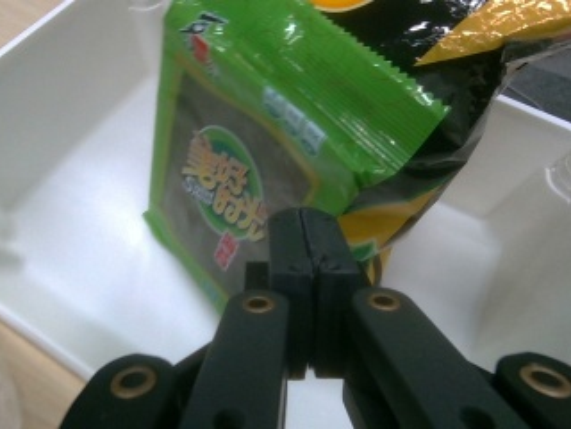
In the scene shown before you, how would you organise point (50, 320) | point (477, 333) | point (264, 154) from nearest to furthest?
1. point (264, 154)
2. point (50, 320)
3. point (477, 333)

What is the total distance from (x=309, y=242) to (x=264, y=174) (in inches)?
2.51

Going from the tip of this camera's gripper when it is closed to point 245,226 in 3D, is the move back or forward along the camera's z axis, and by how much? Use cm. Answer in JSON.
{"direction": "forward", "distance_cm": 5.4}

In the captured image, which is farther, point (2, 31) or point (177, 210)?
point (2, 31)

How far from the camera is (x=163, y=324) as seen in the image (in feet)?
0.693

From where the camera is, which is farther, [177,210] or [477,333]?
[477,333]

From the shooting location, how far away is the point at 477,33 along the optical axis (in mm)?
104

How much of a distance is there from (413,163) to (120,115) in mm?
221

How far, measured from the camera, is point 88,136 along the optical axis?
0.851 ft

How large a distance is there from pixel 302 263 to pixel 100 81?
23.4 cm

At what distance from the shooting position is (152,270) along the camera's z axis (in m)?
0.224

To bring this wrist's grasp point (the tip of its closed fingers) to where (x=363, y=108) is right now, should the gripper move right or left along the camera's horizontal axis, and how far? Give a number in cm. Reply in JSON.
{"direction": "right", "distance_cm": 2.1}

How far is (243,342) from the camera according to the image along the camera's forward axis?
6.0 centimetres

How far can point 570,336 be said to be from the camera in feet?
0.494

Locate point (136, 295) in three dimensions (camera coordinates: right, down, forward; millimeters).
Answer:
(-85, 46, 217)

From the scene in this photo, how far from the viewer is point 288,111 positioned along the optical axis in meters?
0.126

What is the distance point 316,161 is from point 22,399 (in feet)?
0.634

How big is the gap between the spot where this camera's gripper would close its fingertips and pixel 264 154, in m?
0.043

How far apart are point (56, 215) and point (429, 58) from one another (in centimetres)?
22.5

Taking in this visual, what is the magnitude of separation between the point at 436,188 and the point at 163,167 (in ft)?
0.402

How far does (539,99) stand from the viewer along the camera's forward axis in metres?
1.223

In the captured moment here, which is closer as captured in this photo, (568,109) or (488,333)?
(488,333)

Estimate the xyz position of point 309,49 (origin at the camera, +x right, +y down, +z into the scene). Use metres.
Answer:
(0.008, -0.053, 0.125)

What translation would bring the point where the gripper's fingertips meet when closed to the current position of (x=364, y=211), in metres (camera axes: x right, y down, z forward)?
(0.025, -0.008, 0.025)

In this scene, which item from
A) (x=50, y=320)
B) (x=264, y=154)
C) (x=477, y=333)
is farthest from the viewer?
(x=477, y=333)

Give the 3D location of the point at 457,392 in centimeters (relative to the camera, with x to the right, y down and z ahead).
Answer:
(2.2, 2.3, 5.2)

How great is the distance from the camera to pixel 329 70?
0.122 metres
